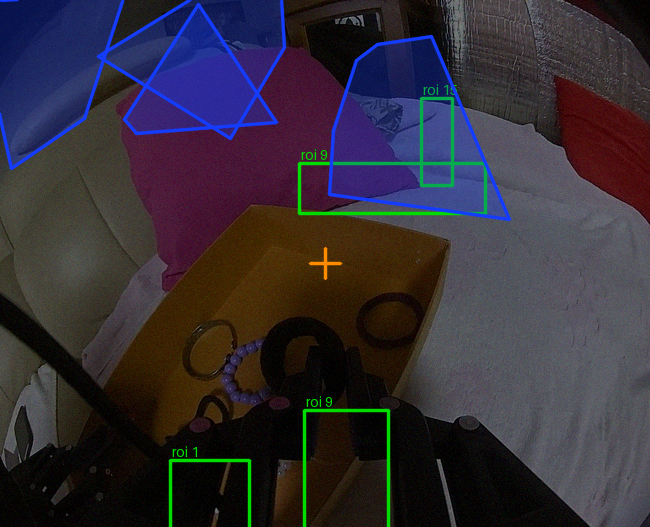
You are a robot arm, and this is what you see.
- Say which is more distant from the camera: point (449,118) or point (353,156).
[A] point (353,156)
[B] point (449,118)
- [B]
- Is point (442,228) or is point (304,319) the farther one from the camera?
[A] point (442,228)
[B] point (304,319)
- [A]
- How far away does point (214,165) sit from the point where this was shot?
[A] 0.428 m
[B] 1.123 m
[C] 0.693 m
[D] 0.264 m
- [D]
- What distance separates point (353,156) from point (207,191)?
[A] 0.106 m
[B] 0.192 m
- [B]
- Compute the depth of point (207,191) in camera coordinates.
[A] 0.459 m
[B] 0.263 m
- [B]
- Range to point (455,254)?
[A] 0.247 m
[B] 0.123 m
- [A]
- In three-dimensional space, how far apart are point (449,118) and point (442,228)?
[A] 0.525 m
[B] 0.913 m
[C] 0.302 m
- [C]
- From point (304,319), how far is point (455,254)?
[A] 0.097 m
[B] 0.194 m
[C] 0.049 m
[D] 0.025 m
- [B]
